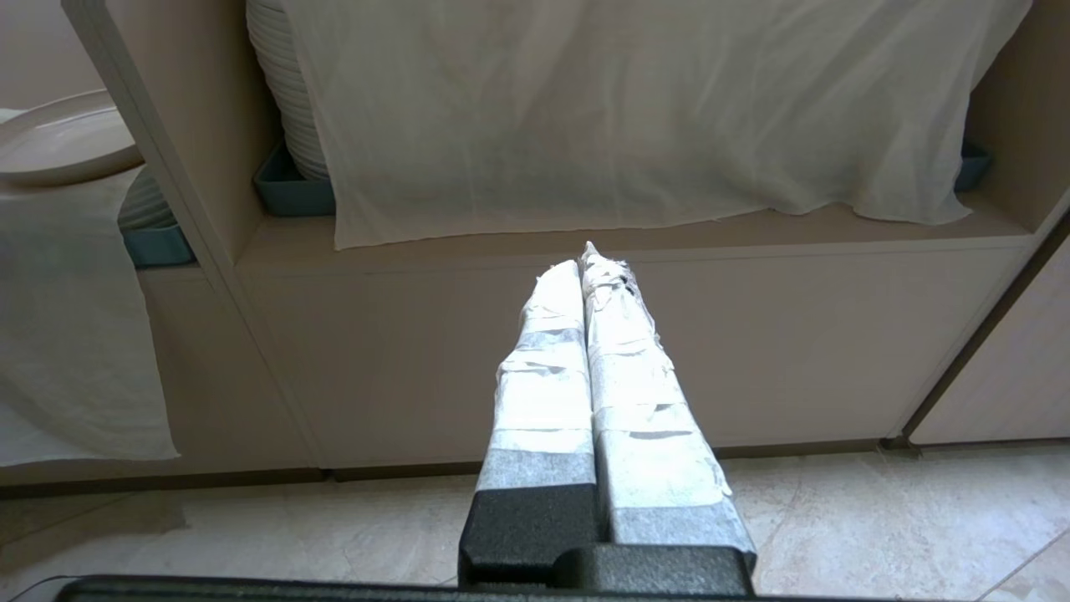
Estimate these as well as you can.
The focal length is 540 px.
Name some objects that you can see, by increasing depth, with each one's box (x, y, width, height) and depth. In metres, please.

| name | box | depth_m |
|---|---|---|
| white plate stack | [246, 0, 83, 180] | 0.480 |
| white plate stack | [118, 168, 58, 64] | 0.496 |
| blue tray | [123, 224, 73, 44] | 0.499 |
| white cloth | [284, 0, 746, 248] | 0.512 |
| white cloth | [0, 168, 178, 298] | 0.550 |
| blue tray | [253, 141, 82, 76] | 0.557 |
| beige round tray | [0, 90, 142, 96] | 0.561 |
| blue tray | [954, 140, 38, 52] | 0.562 |

